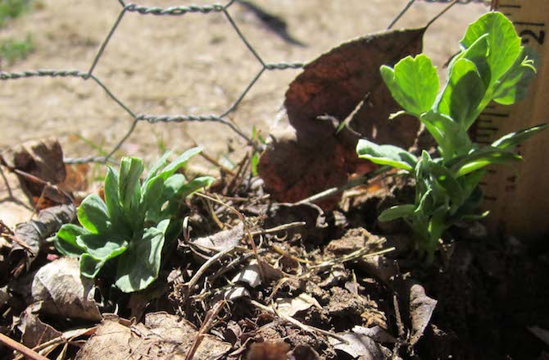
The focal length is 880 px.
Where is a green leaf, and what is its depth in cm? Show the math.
Position in the image: (496, 42)
Edge pixels: (483, 15), (507, 70)
Span in the image = √((507 − 483)² + (70 − 15)²) = 60 px
Actual span ≈ 1.0 cm
Depth = focal length × actual span ÷ span in the image = 880 × 1.0 ÷ 60 = 14.7 cm
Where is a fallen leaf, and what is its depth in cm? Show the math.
Position in the image: (338, 99)
Edge pixels: (275, 198), (415, 29)
Span in the image = √((415 − 275)² + (198 − 29)²) = 219 px
Actual span ≈ 4.5 cm
Depth = focal length × actual span ÷ span in the image = 880 × 4.5 ÷ 219 = 18.1 cm
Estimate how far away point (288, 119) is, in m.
0.183
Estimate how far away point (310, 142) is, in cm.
18.3
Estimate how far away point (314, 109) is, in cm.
18.4
